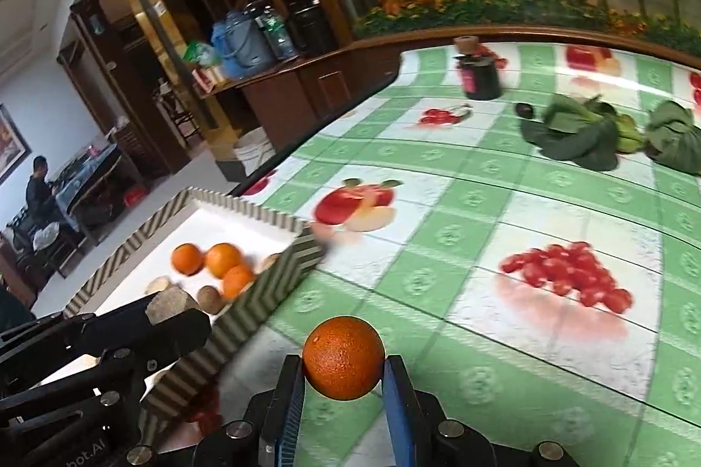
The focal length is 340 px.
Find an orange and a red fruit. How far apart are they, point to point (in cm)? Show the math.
Orange: at (344, 352), depth ≈ 11.2 cm
Red fruit: at (618, 301), depth ≈ 15.4 cm
Difference across the image ≈ 17.4 cm
Depth difference = 15.4 - 11.2 = 4.2 cm
Distance = sqrt(difference across the image^2 + depth difference^2) = sqrt(17.4^2 + 4.2^2) = 17.9 cm
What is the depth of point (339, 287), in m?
0.248
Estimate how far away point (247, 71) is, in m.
1.380
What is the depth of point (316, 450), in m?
0.169
